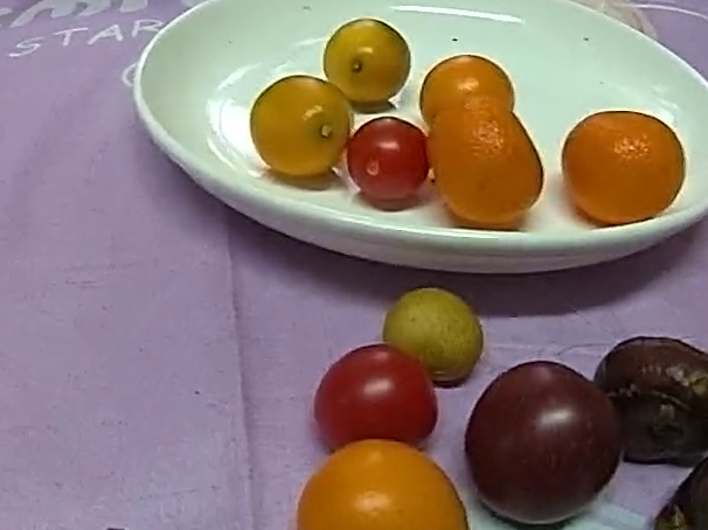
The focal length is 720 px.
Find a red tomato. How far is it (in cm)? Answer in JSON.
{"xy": [374, 396], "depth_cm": 17.2}
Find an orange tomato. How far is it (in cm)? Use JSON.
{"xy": [383, 522], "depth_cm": 14.4}
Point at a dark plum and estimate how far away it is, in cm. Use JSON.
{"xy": [543, 443], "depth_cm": 15.9}
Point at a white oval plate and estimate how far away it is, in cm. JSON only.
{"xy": [196, 113], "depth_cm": 27.7}
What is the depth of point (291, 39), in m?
0.337
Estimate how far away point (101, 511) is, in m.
0.165
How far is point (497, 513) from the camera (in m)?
0.169
